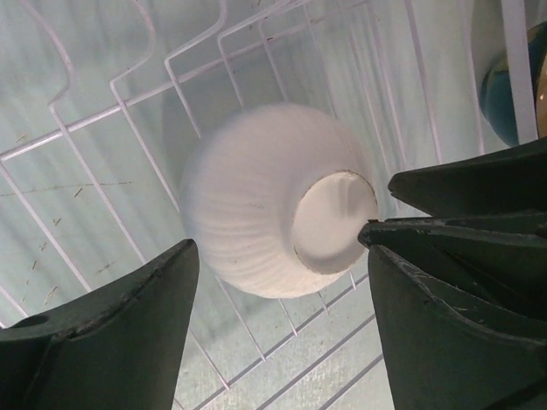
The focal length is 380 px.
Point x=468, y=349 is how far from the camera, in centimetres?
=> 6.6 cm.
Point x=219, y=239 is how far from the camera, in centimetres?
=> 17.6 cm.
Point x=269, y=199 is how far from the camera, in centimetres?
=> 17.3 cm.
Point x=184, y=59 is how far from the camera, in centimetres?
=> 22.2 cm.
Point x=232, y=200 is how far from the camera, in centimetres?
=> 17.4 cm.
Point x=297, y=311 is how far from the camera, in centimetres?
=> 30.3 cm.
